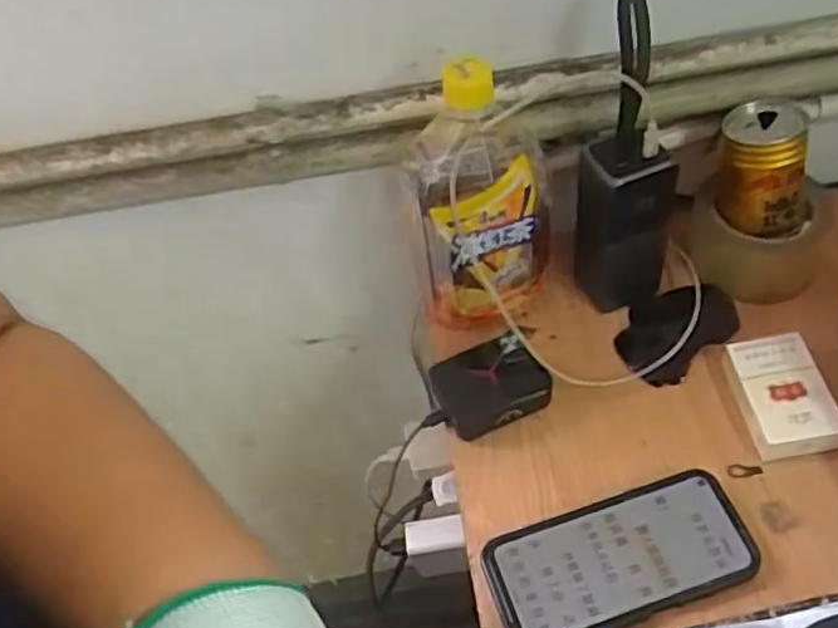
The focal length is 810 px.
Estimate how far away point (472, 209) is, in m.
0.516
